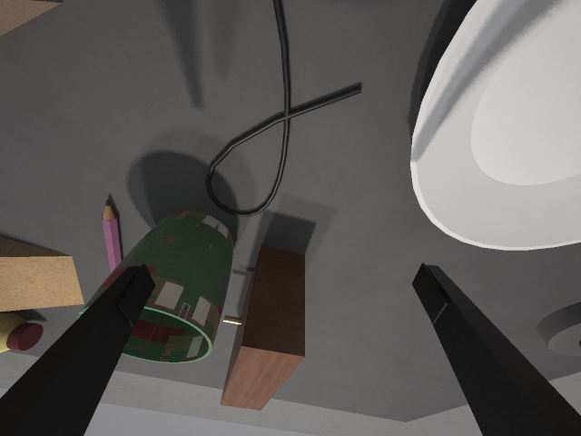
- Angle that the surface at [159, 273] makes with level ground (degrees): 89°
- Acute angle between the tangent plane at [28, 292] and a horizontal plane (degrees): 23°
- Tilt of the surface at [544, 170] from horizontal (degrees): 0°
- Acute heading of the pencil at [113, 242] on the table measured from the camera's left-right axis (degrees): 69°
